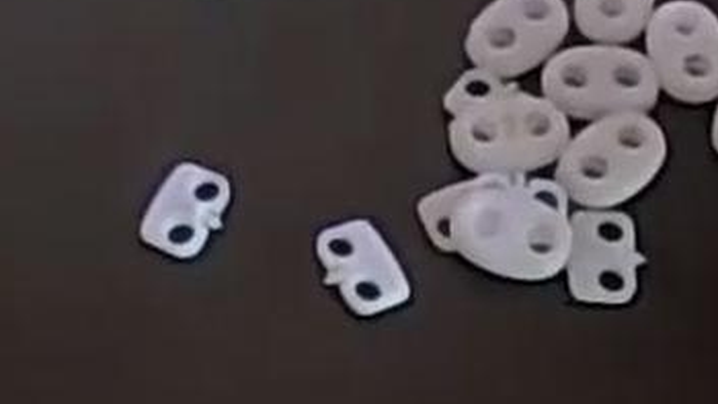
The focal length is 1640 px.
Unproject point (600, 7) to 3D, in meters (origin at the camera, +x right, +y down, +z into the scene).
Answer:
(0.048, -0.039, 0.329)

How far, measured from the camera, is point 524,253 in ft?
0.989

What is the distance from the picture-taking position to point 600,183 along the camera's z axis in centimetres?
31.0

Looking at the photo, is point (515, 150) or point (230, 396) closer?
point (515, 150)

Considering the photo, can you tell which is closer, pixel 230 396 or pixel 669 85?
pixel 669 85

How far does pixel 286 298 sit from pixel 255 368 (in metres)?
0.029

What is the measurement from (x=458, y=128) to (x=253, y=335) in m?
0.315

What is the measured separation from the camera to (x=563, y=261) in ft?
0.998

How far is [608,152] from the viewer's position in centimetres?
31.2

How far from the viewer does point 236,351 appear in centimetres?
61.6

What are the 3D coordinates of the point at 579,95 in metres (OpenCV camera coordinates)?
(0.043, -0.021, 0.320)

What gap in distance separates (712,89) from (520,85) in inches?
1.47

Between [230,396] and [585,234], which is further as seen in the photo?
[230,396]

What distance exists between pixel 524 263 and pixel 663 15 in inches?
2.50

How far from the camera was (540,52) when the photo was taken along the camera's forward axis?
0.324 m

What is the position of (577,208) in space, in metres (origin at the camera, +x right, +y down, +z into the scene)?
(0.041, 0.001, 0.308)

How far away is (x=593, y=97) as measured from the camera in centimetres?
32.0

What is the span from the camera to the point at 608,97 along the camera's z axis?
0.320 meters

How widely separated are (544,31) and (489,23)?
0.036ft

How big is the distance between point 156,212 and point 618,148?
88 millimetres

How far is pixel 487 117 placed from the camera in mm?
315
